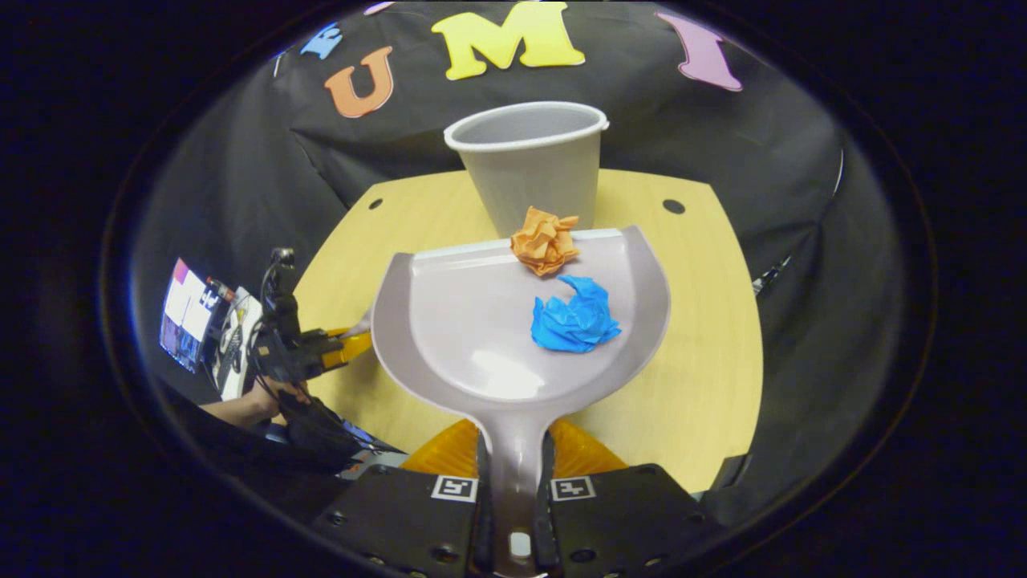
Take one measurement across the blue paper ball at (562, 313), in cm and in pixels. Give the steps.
Actual span ~ 5.0 cm
Opposite edges: (533, 311), (612, 317)
Span in the image = sqrt((612 - 533)**2 + (317 - 311)**2) = 79 px
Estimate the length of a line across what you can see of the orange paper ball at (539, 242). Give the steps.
Actual span ~ 4.9 cm
Opposite edges: (510, 236), (578, 250)
Span in the image = sqrt((578 - 510)**2 + (250 - 236)**2) = 69 px
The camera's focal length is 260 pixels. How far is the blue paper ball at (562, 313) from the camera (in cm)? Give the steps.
Distance from the camera = focal length * actual span / span in the image = 260 * 5.0 / 79 = 16.5 cm
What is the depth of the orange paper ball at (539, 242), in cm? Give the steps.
Distance from the camera = focal length * actual span / span in the image = 260 * 4.9 / 69 = 18.5 cm
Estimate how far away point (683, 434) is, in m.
0.247
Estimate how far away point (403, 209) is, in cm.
62.2
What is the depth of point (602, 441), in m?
0.276
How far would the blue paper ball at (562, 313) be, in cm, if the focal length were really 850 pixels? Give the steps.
Distance from the camera = focal length * actual span / span in the image = 850 * 5.0 / 79 = 53.8 cm
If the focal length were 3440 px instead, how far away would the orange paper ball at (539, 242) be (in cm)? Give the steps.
Distance from the camera = focal length * actual span / span in the image = 3440 * 4.9 / 69 = 244.3 cm
